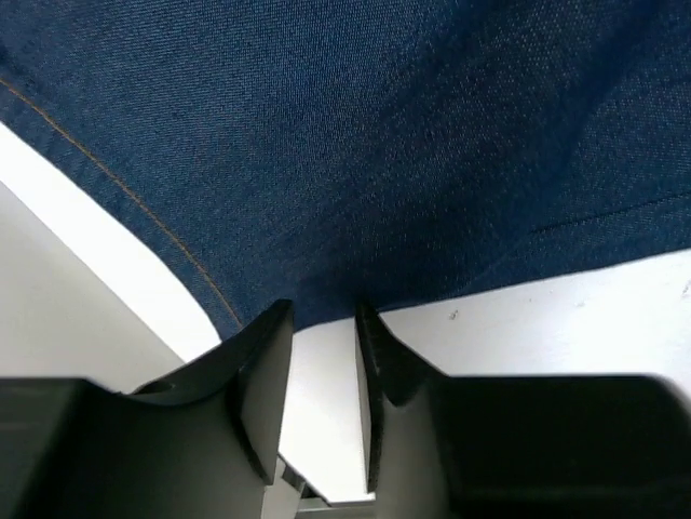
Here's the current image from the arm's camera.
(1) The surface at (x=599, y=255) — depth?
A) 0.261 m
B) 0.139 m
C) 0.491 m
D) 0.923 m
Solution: B
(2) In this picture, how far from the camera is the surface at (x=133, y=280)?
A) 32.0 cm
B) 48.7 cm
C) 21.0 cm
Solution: C
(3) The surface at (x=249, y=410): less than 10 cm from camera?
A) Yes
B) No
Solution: A
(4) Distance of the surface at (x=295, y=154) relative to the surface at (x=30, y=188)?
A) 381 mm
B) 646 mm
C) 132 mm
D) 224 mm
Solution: C
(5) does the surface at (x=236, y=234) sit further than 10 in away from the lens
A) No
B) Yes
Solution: A
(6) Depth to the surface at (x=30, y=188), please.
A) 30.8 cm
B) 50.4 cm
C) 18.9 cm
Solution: C
